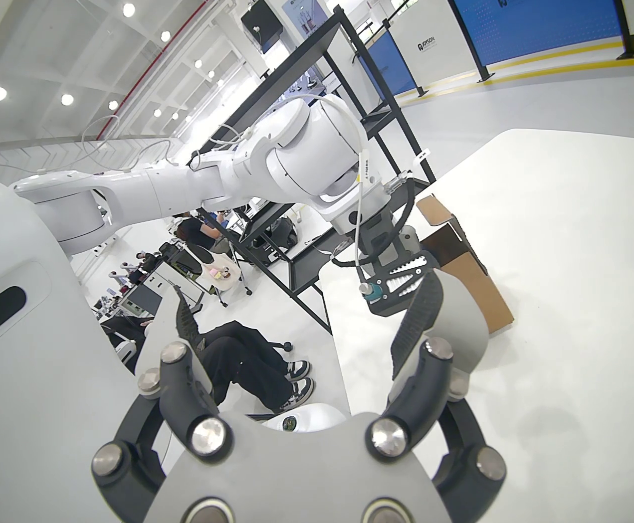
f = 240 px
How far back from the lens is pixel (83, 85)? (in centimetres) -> 316 centimetres
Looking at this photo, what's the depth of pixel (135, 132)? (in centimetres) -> 429 centimetres
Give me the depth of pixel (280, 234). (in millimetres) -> 2569 millimetres
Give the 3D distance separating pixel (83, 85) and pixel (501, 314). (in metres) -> 5.39 metres
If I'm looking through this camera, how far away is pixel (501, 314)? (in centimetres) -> 28 centimetres
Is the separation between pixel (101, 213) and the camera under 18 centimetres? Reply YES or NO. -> NO
